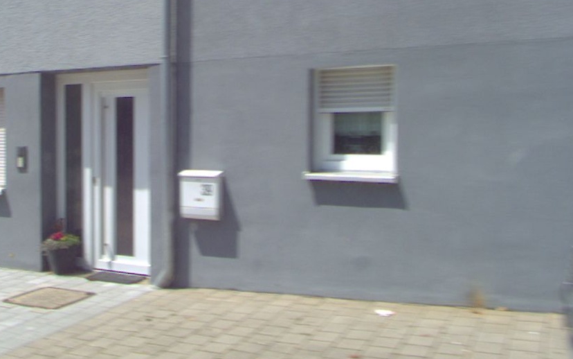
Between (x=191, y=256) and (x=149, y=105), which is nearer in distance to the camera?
(x=191, y=256)

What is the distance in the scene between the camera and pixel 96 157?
7003mm

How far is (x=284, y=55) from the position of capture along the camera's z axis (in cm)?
589

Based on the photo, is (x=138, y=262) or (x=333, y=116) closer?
(x=333, y=116)

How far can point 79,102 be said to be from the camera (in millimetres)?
7465

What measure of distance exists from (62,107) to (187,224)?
6.88 feet

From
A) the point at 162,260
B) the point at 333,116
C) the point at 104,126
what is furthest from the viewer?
the point at 104,126

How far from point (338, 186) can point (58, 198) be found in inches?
126

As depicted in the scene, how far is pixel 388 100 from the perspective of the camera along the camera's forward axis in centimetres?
577

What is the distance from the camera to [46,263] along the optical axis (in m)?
7.03

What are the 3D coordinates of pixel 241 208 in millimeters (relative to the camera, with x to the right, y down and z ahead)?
(-410, 251, 6113)

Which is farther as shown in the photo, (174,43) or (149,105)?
(149,105)

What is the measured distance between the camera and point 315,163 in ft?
19.4

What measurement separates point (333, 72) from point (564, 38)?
167 cm

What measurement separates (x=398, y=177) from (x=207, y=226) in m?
1.72

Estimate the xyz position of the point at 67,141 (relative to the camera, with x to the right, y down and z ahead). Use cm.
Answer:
(-238, -40, 712)

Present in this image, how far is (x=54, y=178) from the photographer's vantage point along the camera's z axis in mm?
7099

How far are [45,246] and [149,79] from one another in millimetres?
1994

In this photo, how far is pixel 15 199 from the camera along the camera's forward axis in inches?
279

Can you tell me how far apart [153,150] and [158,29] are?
1.11m

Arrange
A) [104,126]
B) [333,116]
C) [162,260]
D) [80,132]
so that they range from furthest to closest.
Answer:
[80,132], [104,126], [162,260], [333,116]

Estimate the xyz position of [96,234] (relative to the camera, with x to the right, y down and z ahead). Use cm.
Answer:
(-202, 58, 708)

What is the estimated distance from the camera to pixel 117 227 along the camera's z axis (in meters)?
6.96
